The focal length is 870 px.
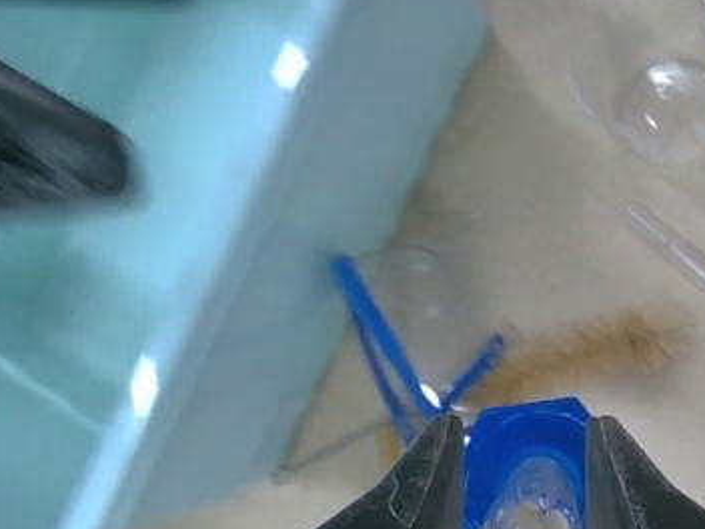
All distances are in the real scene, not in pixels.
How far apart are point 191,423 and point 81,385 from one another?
16.0 cm

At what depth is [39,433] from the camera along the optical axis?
0.402 metres

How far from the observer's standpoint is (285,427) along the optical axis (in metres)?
0.406

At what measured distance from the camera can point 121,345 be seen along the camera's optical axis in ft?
1.530

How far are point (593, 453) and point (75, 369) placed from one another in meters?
0.384

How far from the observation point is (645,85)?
365mm

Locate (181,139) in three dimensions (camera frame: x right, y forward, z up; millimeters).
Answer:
(-82, 468, 61)

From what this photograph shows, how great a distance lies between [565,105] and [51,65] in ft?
0.789

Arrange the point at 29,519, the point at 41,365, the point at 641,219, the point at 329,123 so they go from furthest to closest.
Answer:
the point at 41,365 > the point at 641,219 > the point at 29,519 > the point at 329,123

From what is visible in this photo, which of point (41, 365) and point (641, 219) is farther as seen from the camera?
point (41, 365)

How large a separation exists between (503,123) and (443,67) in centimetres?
4.0

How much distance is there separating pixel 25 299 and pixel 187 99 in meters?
0.132

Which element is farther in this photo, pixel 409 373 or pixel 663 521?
pixel 409 373

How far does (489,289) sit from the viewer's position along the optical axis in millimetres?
386

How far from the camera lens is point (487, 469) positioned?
139mm

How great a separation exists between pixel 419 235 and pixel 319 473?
0.397 ft

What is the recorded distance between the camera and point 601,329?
0.340m

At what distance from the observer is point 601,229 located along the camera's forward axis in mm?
365

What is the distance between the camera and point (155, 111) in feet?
1.567

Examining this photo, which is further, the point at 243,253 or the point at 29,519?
the point at 29,519

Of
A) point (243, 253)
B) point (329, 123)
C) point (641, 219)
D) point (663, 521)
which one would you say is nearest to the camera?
point (663, 521)

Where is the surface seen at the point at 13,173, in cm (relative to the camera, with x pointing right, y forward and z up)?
(-5.0, 14.6, 1.3)

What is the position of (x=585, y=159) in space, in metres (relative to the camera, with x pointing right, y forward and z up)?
(0.102, 0.373, 0.046)
